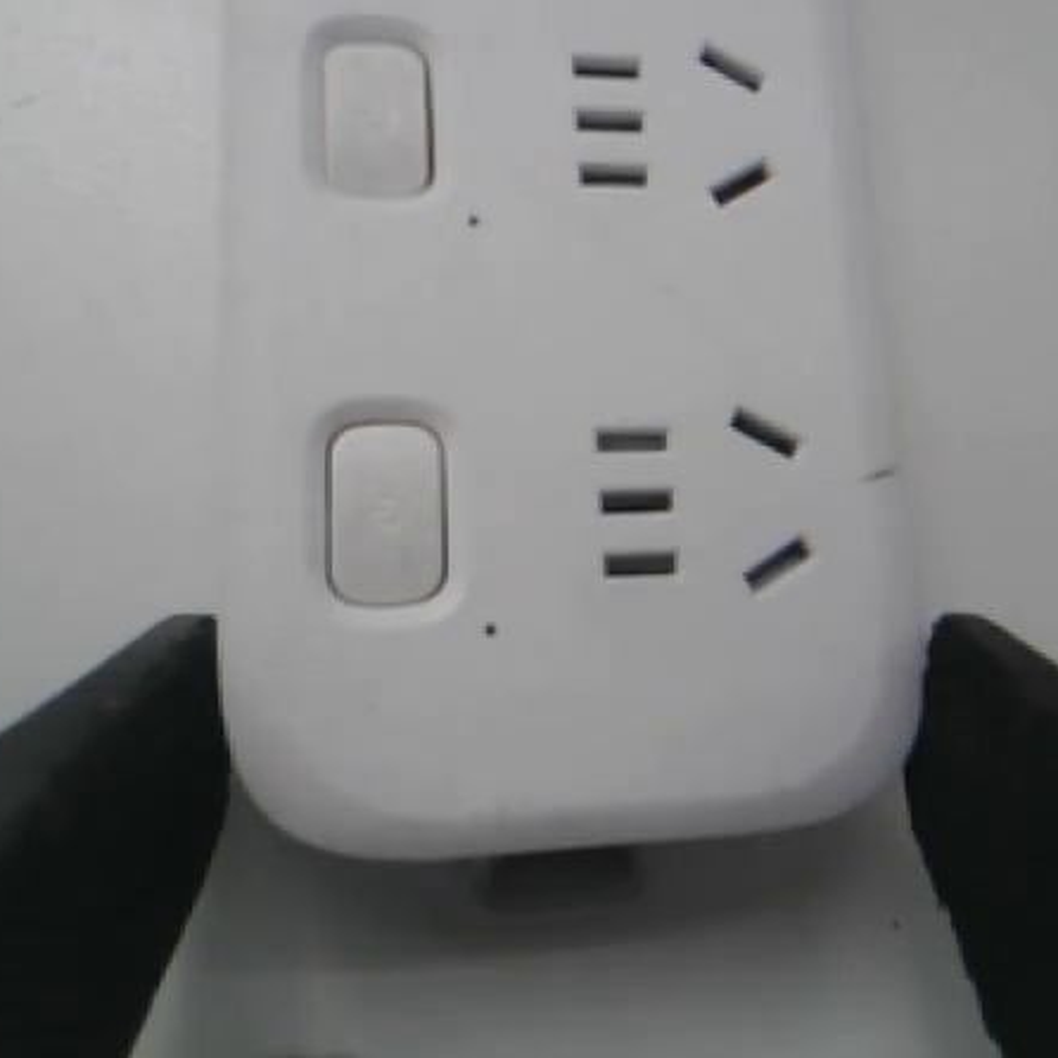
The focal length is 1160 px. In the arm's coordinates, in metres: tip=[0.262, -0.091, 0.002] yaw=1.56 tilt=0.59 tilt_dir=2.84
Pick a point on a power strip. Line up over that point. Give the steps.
Power strip: pixel (568, 565)
Where the gripper would land: (583, 747)
Gap right in the image ≈ -0.003 m
Gap up in the image ≈ 0.017 m
Image right, in the arm's axes = (cos(yaw), sin(yaw)) = (cos(1.56), sin(1.56)) = (0.011, 1.000)
Image up, in the arm's axes = (-sin(yaw), cos(yaw)) = (-1.000, 0.011)
Move = gap right · image right + gap up · image up = -0.003 · (0.011, 1.000) + 0.017 · (-1.000, 0.011) = (-0.017, -0.003) m
New position = tip + move = (0.262, -0.091) + (-0.017, -0.003) = (0.245, -0.094) m
Distance to move = √((-0.017)² + (-0.003)²) = 0.017 m
Lined up to begin with (within 0.02 m)? 0.017 < 0.02, so yes
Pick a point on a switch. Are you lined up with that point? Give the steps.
Switch: pixel (385, 466)
Where the gripper would land: (583, 747)
Gap right in the image ≈ -0.021 m
Gap up in the image ≈ 0.027 m
Image right, in the arm's axes = (cos(yaw), sin(yaw)) = (cos(1.56), sin(1.56)) = (0.011, 1.000)
Image up, in the arm's axes = (-sin(yaw), cos(yaw)) = (-1.000, 0.011)
Move = gap right · image right + gap up · image up = -0.021 · (0.011, 1.000) + 0.027 · (-1.000, 0.011) = (-0.027, -0.021) m
New position = tip + move = (0.262, -0.091) + (-0.027, -0.021) = (0.235, -0.112) m
Distance to move = √((-0.027)² + (-0.021)²) = 0.034 m
Lined up (within 0.02 m)? 0.034 ≥ 0.02, so no
